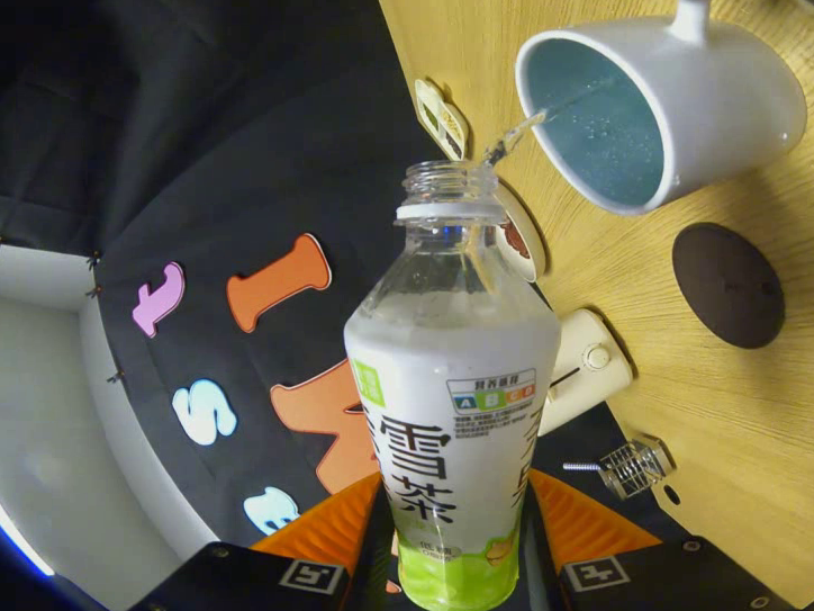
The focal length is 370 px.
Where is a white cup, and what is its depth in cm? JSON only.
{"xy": [695, 108], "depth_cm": 5.7}
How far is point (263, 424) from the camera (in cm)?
76.0
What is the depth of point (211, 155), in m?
0.797
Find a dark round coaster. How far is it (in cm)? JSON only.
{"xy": [724, 273], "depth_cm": 18.2}
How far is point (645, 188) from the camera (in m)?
0.093
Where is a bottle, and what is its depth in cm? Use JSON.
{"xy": [450, 333], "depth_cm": 8.2}
